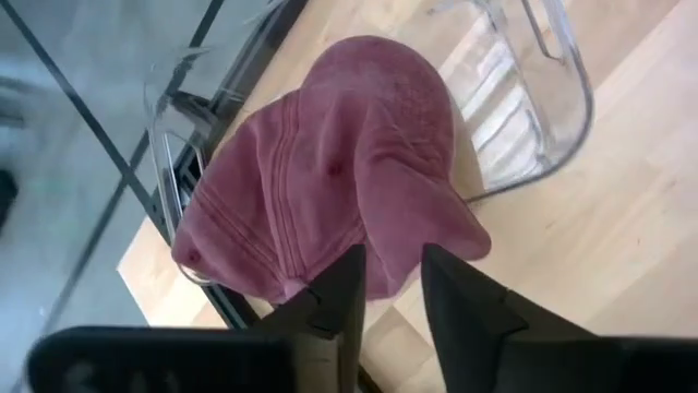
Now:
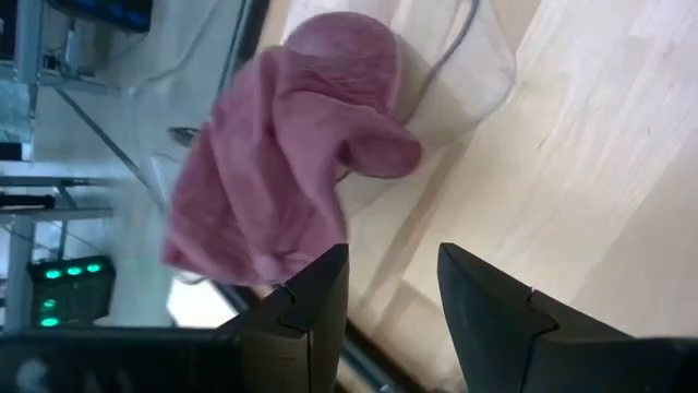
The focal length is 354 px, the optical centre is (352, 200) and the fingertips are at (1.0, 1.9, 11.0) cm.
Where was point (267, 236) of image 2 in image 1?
[301, 263]
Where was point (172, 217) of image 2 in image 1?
[193, 217]
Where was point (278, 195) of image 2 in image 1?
[323, 230]
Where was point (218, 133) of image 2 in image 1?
[267, 151]
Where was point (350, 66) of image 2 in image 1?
[414, 119]
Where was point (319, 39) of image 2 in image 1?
[377, 75]
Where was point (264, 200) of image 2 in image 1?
[309, 231]
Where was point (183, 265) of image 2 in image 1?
[197, 267]
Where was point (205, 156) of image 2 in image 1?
[242, 162]
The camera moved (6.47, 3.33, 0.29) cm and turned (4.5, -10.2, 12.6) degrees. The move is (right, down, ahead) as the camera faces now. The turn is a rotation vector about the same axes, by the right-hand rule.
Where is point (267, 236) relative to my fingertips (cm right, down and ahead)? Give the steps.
Same point in image 1: (301, 263)
Lens distortion: small
Corrected for the turn = (301, 263) rotated by (-4.5, 10.2, -12.6) degrees = (382, 294)
Disparity in x = 382 - 267 = 115 px
Pixels from centre = 382 - 352 = 30 px
Depth = (focal length * move right - pixels from centre * move ahead) / disparity = (354 * 6.47 - 30 * 0.29) / 115 = (2290.38 - 8.7) / 115 = 2281.68 / 115 = 19.8 cm
Right of the camera = (x - centre x) * depth / focal length = (267 - 352) * 19.8 / 354 = -4.8 cm
Down from the camera = (y - centre y) * depth / focal length = (236 - 200) * 19.8 / 354 = 2.0 cm
From the fingertips = (right, down, depth) - fingertips = (-4.8, 2.0, 19.8) - (1.0, 1.9, 11.0) = (-5.8, 0.1, 8.8) cm
Between the fingers? no
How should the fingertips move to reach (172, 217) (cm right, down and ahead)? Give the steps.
Same point in image 1: (193, 217)
Lens distortion: small
Corrected for the turn = (193, 217) rotated by (-4.5, 10.2, -12.6) degrees = (272, 269)
Disparity in x = 272 - 172 = 100 px
Pixels from centre = 272 - 352 = -80 px
Depth = (focal length * move right - pixels from centre * move ahead) / disparity = (354 * 6.47 - (-80) * 0.29) / 100 = (2290.38 - (-23.2)) / 100 = 2313.58 / 100 = 23.1 cm
Right of the camera = (x - centre x) * depth / focal length = (172 - 352) * 23.1 / 354 = -11.7 cm
Down from the camera = (y - centre y) * depth / focal length = (217 - 200) * 23.1 / 354 = 1.1 cm
From the fingertips = (right, down, depth) - fingertips = (-11.7, 1.1, 23.1) - (1.0, 1.9, 11.0) = (-12.7, -0.8, 12.1) cm
Between the fingers? no
